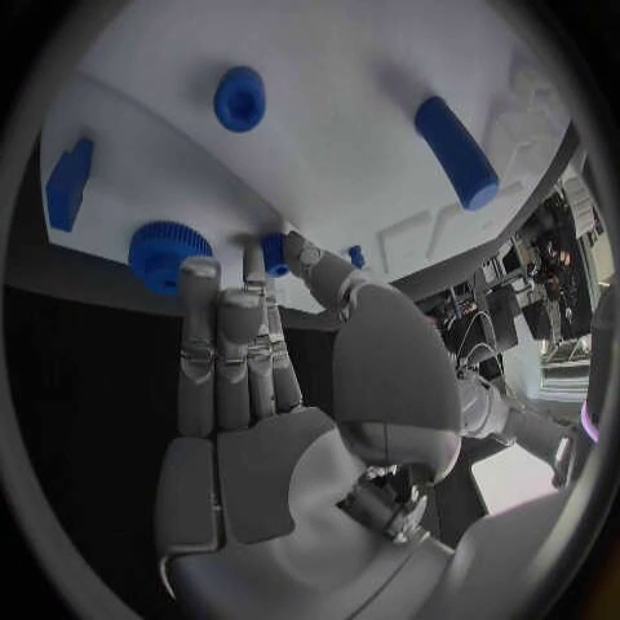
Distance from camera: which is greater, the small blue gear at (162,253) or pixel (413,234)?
Pixel (413,234)
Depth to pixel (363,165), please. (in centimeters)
Approx. 8.2cm
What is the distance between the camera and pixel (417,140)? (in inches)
Approx. 2.6in
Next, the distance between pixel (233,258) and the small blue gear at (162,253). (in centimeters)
Approx. 5.9cm
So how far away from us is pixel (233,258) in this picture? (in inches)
Approx. 5.4in
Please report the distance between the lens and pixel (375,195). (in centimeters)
Approx. 10.5cm
